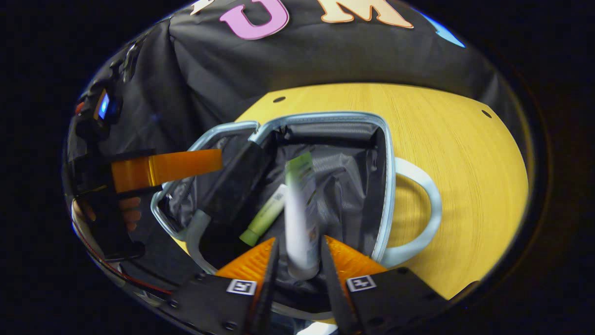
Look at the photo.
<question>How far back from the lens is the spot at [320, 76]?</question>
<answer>53.7 cm</answer>
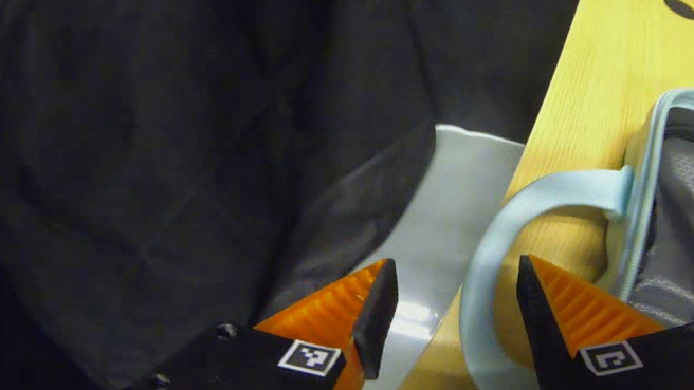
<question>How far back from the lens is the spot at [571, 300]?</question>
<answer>9.1 cm</answer>
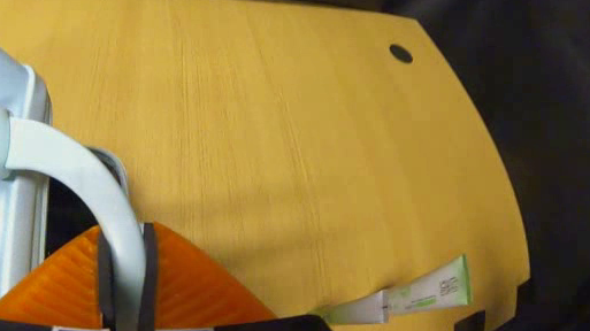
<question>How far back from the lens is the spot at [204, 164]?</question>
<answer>40.2 cm</answer>
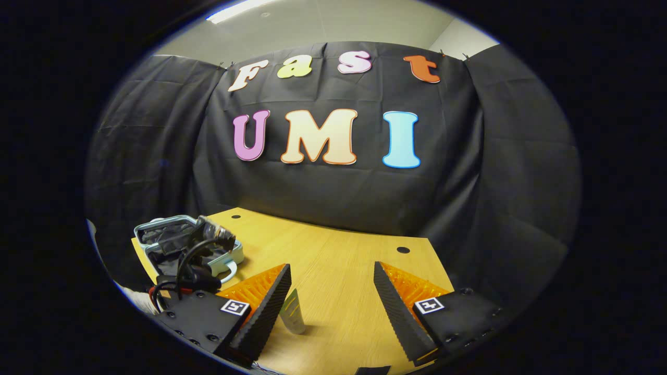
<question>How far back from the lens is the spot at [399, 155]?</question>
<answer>47.0 cm</answer>
